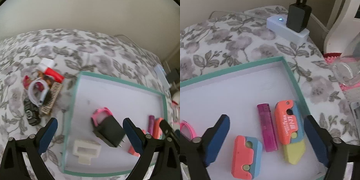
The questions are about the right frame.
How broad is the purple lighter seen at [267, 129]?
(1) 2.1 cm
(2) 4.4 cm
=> (1)
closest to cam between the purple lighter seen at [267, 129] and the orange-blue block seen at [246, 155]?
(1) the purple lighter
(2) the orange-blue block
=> (2)
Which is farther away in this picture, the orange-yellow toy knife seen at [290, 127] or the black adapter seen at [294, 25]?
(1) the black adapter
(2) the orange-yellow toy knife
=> (1)
